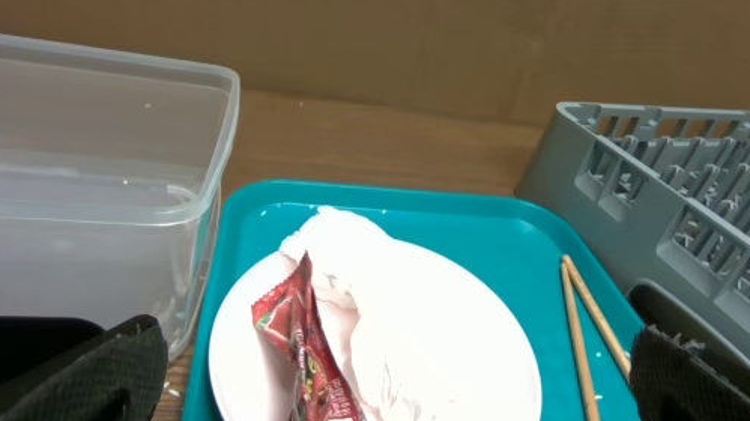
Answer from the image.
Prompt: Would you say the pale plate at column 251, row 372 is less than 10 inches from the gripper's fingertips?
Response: yes

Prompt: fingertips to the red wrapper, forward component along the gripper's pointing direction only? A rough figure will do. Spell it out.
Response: three inches

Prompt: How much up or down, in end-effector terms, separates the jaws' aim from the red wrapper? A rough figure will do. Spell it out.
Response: down by five inches

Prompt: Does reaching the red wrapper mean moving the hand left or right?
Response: left

